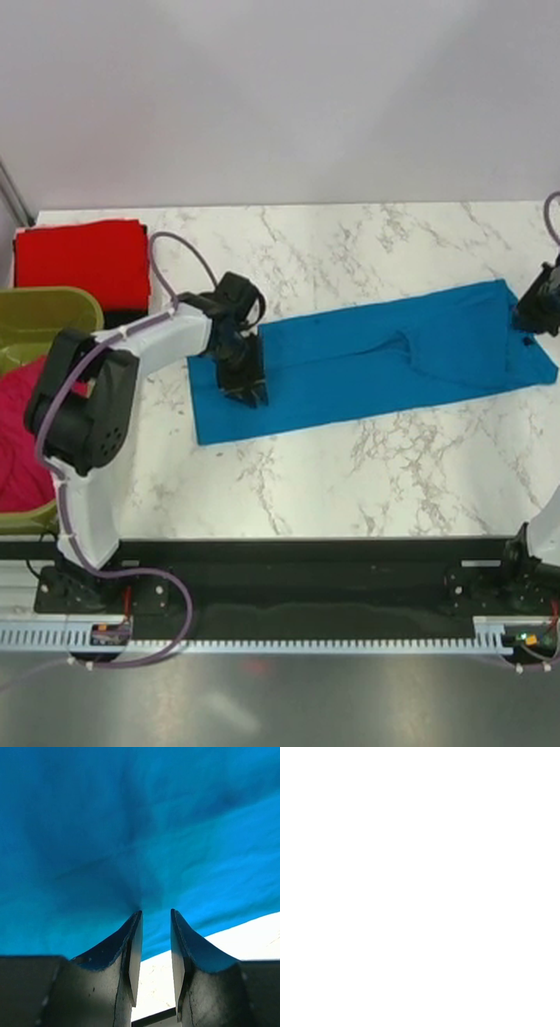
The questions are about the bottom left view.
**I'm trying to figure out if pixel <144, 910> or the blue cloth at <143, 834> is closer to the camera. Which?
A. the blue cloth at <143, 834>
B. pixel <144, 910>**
A

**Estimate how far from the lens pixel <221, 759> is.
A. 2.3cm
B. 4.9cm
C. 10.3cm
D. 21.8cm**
C

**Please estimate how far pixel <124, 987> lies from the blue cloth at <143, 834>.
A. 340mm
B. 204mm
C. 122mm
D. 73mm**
D

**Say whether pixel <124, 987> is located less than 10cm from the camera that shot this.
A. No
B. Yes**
B

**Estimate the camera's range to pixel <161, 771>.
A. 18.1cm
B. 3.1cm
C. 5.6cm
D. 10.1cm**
D

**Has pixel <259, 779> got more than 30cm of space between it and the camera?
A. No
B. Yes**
A

